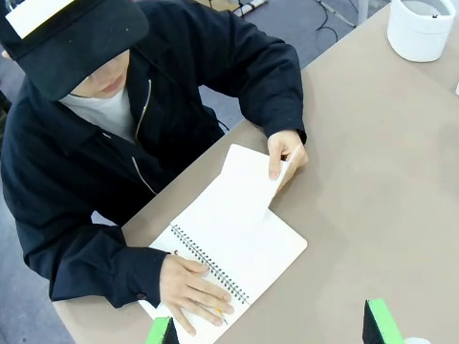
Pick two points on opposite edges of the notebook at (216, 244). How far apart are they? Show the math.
Actual size ≈ 21.0 cm
Edge pixels: (179, 215), (268, 287)
Size in the image = √((268 − 179)² + (287 − 215)²) = 114 px
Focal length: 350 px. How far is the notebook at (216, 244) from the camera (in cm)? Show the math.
Depth = focal length × actual size ÷ size in the image = 350 × 21.0 ÷ 114 = 64.5 cm
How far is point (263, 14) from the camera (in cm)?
199.1
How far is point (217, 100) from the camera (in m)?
1.806
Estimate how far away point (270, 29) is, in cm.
193.8
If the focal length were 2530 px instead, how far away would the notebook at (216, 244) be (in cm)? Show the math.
Depth = focal length × actual size ÷ size in the image = 2530 × 21.0 ÷ 114 = 466.1 cm
